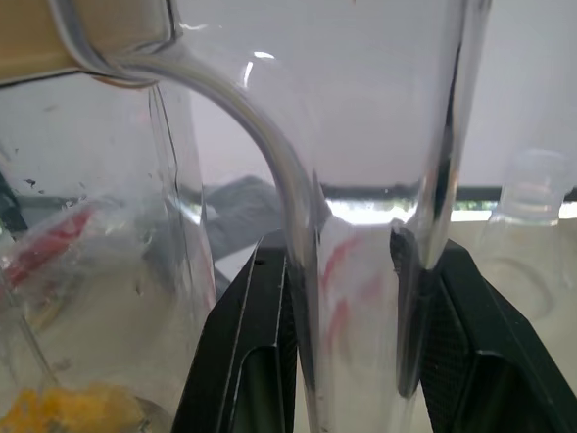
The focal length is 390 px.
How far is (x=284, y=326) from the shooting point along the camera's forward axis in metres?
0.065

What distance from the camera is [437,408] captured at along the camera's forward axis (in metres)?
0.070

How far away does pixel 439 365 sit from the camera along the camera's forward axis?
6.8 centimetres

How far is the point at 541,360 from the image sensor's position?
0.199 feet

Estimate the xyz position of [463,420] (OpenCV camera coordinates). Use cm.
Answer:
(2.9, 3.4, 6.3)

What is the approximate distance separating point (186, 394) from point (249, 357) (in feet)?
0.034

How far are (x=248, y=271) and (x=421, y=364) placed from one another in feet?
0.127

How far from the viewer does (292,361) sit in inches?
2.73

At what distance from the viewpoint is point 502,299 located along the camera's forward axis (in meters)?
0.069

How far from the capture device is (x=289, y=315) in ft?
0.225

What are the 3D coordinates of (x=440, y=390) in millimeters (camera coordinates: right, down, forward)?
(27, 31, 68)

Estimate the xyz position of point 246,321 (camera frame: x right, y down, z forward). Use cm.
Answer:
(-0.7, 1.7, 6.2)

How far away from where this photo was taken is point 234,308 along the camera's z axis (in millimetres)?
64

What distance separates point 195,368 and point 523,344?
5.2cm

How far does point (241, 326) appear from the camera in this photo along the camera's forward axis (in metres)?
0.062
